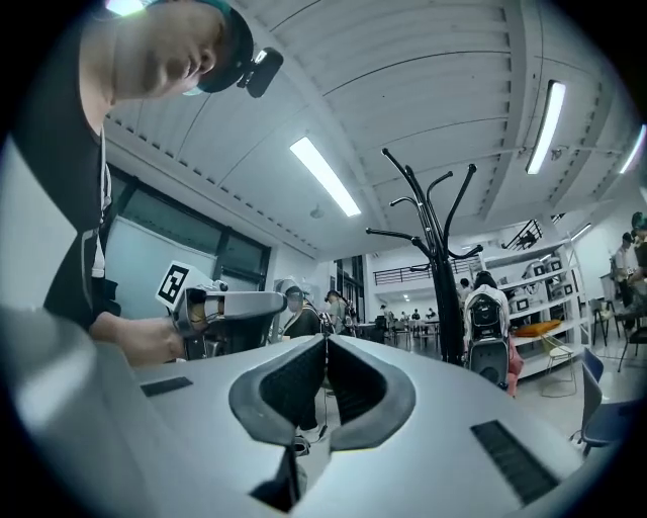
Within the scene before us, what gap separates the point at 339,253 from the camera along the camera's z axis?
3586mm

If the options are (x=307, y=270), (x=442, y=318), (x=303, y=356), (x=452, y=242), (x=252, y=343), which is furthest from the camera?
(x=452, y=242)

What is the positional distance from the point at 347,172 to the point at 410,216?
57.94 inches

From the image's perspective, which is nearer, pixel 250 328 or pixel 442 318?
pixel 250 328

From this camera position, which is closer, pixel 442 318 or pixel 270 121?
pixel 442 318

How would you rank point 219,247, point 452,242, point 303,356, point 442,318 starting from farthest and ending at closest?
point 452,242 → point 219,247 → point 442,318 → point 303,356

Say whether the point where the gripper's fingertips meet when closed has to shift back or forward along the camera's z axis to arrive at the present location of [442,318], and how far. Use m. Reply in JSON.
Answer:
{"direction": "forward", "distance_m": 0.212}

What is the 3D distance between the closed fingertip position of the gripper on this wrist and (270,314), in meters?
0.108

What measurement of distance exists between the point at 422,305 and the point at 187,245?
215.48 inches

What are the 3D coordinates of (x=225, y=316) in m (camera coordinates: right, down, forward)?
(-0.129, 0.073, 0.171)

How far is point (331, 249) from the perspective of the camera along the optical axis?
3708 mm

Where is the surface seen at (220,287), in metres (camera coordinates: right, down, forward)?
(-0.173, 0.046, 0.221)

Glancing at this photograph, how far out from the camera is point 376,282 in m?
4.349

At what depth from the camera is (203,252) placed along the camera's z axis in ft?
6.731

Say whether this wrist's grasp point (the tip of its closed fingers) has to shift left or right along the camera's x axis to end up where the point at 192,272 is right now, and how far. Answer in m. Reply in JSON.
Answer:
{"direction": "left", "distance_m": 0.178}

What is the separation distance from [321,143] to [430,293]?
14.507 feet

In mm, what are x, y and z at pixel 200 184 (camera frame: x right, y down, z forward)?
(-1779, -1070, 1684)

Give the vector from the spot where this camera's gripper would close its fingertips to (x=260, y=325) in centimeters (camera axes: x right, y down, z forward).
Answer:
(-8.7, 4.0, 9.2)

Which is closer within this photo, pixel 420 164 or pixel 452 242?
pixel 420 164

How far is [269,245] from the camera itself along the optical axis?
10.008 ft

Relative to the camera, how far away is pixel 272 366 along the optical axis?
0.198 ft

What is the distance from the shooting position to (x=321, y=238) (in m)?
3.327

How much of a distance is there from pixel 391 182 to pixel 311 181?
1089mm

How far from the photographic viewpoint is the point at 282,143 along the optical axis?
139.4cm

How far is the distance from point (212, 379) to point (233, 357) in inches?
0.81

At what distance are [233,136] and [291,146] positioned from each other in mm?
808

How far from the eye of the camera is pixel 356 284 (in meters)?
4.314
